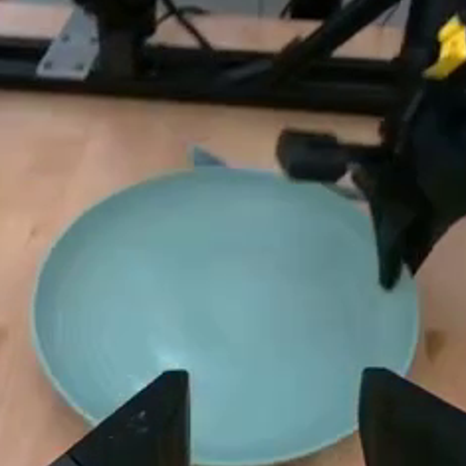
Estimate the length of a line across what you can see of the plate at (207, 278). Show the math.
Real size ≈ 24.1 cm
Edge pixels: (39, 271), (409, 363)
Size in the image = √((409 − 39)² + (363 − 271)²) = 381 px
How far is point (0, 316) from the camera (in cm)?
44.3
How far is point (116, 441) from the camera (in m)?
0.078
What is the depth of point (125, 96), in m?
0.611
